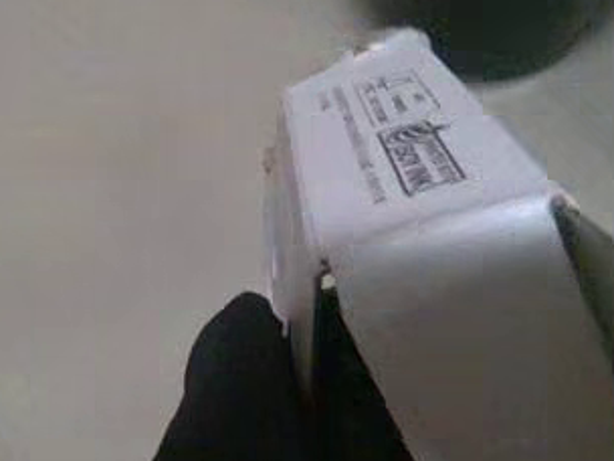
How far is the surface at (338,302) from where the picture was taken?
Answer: Approximately 7.8 centimeters
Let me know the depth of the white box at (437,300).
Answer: Approximately 7.5 centimeters
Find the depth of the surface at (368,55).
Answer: Approximately 13.7 centimeters
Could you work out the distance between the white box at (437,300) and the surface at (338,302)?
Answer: Approximately 0.9 centimeters
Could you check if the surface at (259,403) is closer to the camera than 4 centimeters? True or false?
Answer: False
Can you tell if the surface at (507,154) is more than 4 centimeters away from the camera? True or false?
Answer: True
